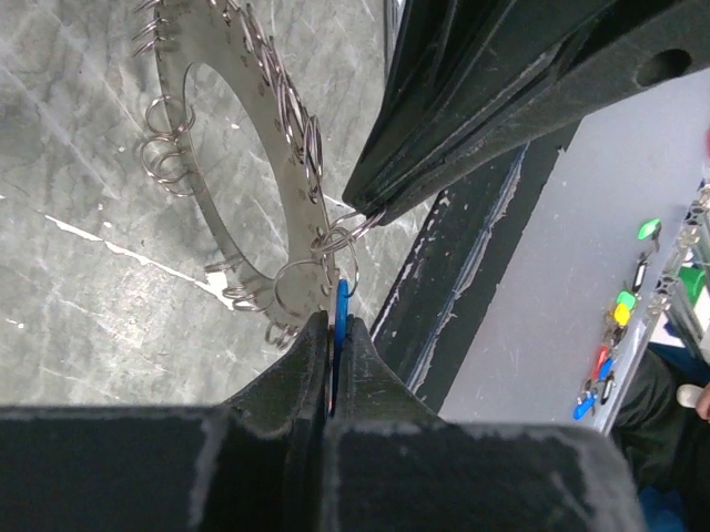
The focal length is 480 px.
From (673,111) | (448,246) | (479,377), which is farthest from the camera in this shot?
(673,111)

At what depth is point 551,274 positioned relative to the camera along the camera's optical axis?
498 mm

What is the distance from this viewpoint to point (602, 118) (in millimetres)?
489

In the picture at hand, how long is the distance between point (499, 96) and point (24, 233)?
20.7 centimetres

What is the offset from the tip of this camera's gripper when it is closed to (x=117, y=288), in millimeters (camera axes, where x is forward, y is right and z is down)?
(90, -114, -7)

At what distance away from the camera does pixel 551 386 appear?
0.563m

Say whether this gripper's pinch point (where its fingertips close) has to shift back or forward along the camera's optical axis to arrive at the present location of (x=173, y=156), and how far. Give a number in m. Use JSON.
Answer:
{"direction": "forward", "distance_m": 0.092}

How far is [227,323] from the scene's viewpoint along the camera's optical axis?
11.13 inches

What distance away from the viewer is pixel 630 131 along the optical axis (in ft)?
1.770

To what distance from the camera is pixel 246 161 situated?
0.266 meters

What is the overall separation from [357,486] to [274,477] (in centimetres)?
1.9

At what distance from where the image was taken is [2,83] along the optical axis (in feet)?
0.635

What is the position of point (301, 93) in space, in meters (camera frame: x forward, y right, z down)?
(0.276, -0.031, -0.099)

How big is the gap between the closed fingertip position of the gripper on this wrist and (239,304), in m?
0.149

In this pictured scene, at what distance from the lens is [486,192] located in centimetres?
40.1

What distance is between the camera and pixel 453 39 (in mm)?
115

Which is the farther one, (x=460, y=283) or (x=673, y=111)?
(x=673, y=111)

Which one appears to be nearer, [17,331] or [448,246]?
[17,331]

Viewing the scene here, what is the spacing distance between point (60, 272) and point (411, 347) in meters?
0.253

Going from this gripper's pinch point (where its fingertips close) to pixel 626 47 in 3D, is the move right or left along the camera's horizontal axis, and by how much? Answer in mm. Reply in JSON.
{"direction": "right", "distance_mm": 57}

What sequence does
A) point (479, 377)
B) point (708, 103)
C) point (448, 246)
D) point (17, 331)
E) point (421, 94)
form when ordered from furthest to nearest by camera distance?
point (708, 103), point (479, 377), point (448, 246), point (17, 331), point (421, 94)

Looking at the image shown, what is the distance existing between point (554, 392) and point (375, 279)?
0.350 meters

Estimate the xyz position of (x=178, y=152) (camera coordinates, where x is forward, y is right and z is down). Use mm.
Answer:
(242, -89, -57)

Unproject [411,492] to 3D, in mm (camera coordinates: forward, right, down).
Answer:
(31, 4, 15)

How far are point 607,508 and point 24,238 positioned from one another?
9.59 inches

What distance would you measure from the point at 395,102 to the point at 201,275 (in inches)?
6.64

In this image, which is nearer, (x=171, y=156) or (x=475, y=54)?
(x=475, y=54)
